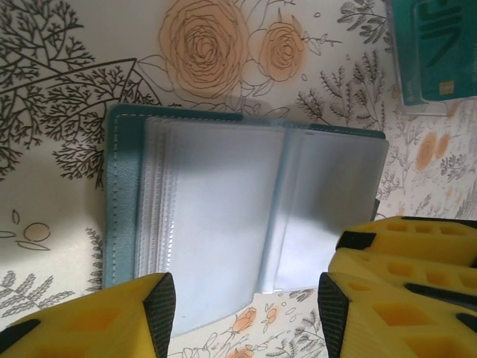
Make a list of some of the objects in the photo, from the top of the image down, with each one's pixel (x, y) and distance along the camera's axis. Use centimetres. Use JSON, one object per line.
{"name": "teal plastic card", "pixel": [436, 40], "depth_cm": 17.8}
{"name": "teal card holder", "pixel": [235, 206], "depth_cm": 12.9}

